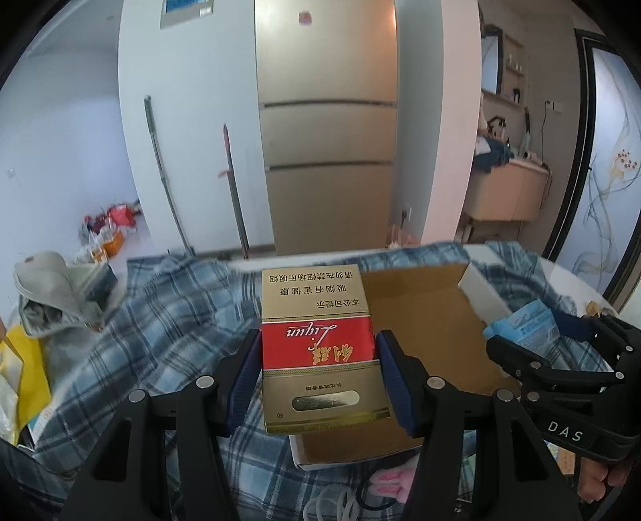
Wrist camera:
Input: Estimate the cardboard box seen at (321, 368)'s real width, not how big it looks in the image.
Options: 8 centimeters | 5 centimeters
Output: 5 centimeters
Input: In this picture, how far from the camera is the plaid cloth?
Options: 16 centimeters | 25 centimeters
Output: 25 centimeters
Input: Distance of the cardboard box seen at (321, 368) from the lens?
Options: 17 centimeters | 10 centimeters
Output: 10 centimeters
